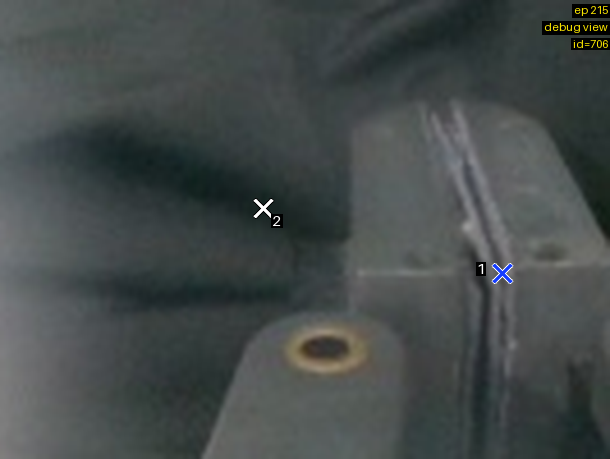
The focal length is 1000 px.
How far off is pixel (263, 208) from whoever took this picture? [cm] 10.1 cm
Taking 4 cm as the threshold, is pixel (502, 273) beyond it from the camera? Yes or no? Yes
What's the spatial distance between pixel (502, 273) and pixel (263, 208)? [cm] 3.1 cm
